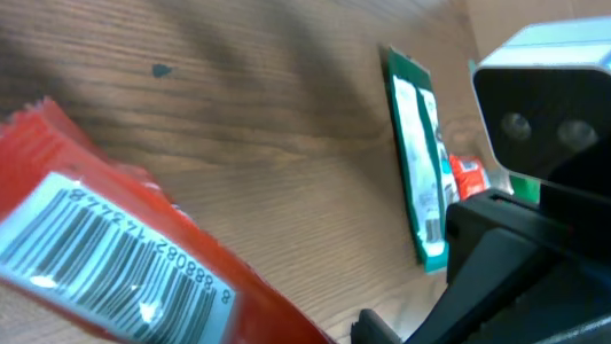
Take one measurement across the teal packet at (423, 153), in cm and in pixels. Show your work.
Actual size ~ 30.2 cm
Edge pixels: (408, 57), (443, 268)
Size in the image = sqrt((443 - 408)**2 + (268 - 57)**2) = 214 px
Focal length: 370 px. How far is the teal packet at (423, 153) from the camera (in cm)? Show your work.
Distance from the camera = focal length * actual size / size in the image = 370 * 30.2 / 214 = 52.2 cm
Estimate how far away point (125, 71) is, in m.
0.259
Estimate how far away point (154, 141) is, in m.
0.263
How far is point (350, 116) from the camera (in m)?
0.439
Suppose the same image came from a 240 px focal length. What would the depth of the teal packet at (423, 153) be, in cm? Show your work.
Distance from the camera = focal length * actual size / size in the image = 240 * 30.2 / 214 = 33.9 cm
